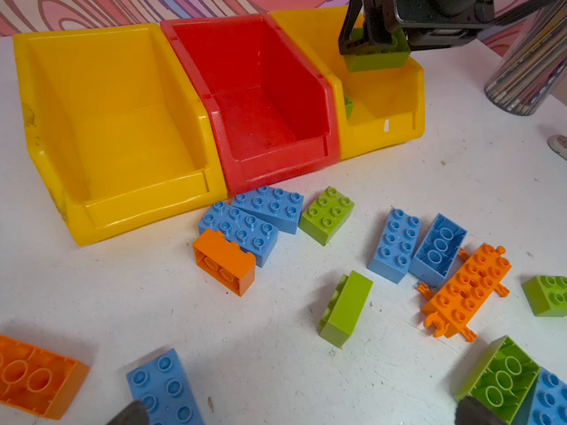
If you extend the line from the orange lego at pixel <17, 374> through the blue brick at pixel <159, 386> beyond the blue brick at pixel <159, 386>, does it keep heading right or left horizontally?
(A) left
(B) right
(B)
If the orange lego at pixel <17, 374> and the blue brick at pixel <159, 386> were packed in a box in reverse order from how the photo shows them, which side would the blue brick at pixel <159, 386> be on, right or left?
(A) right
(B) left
(B)
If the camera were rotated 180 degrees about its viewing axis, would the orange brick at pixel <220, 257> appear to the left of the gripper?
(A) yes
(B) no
(B)
